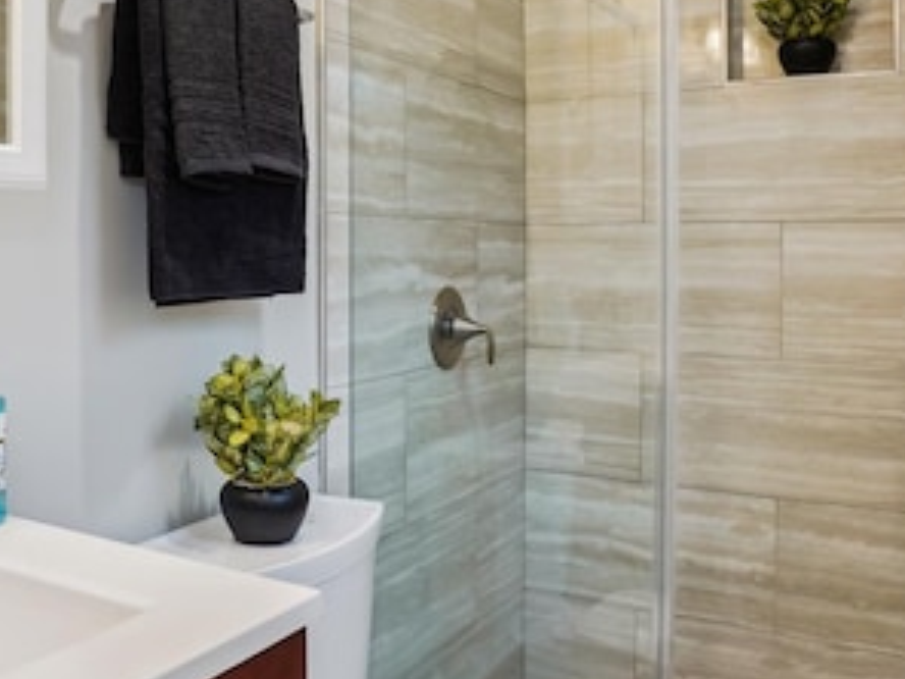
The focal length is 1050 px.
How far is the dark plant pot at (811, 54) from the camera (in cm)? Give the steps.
Edges: (777, 56), (837, 51)
Actual span ≈ 13.2 cm
Span in the image = √((837 − 777)² + (56 − 51)²) = 60 px
Distance = focal length × actual span ÷ span in the image = 1050 × 13.2 ÷ 60 = 231.0 cm
